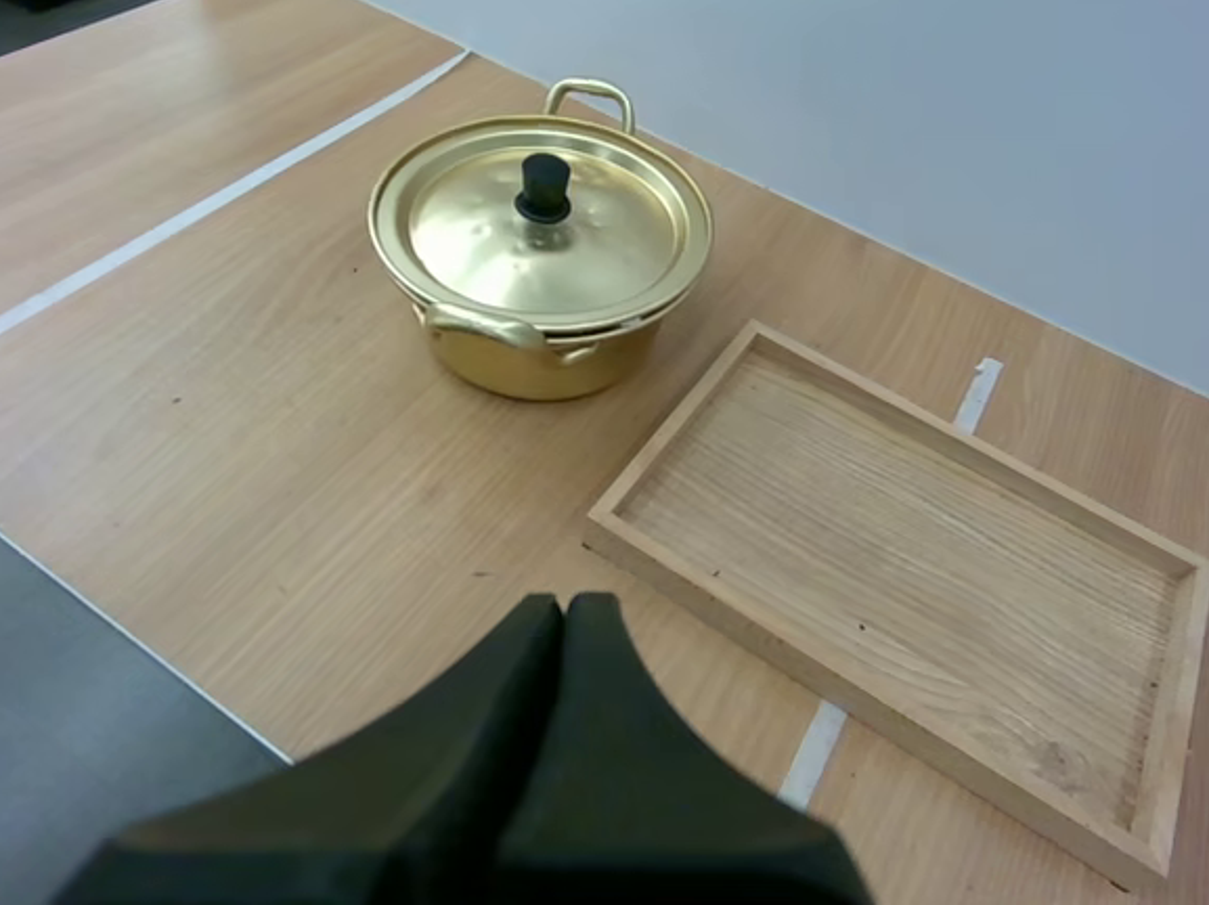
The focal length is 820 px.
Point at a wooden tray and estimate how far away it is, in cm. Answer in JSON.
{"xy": [987, 616], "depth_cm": 37.1}
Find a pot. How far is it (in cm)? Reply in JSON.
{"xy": [541, 239], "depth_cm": 39.1}
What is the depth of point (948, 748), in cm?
32.0
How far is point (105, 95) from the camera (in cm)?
53.6
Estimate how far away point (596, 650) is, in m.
0.10
